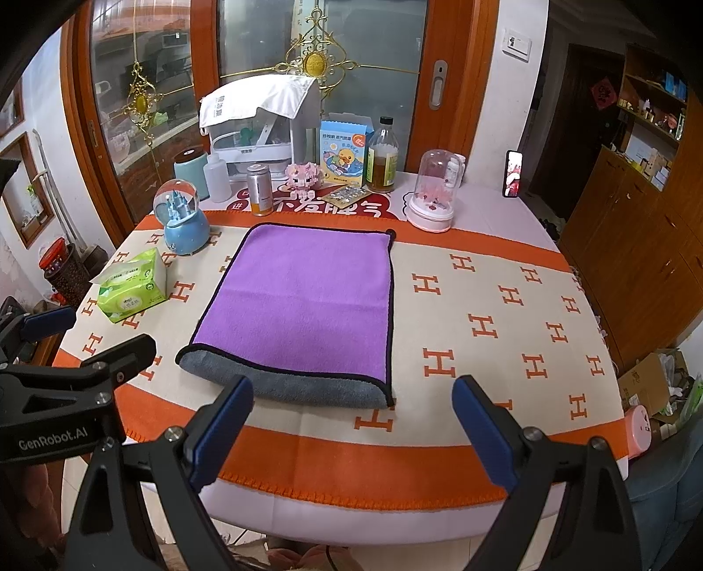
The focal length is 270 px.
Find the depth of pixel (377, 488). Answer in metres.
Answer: 0.250 metres.
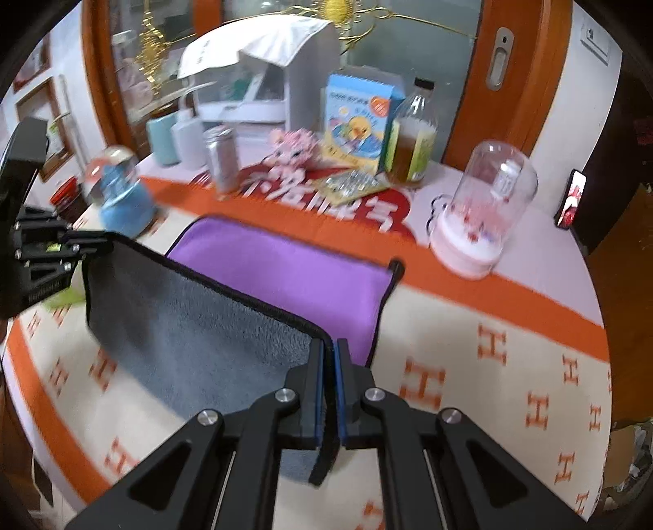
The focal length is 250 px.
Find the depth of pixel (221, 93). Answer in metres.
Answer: 0.389 metres.
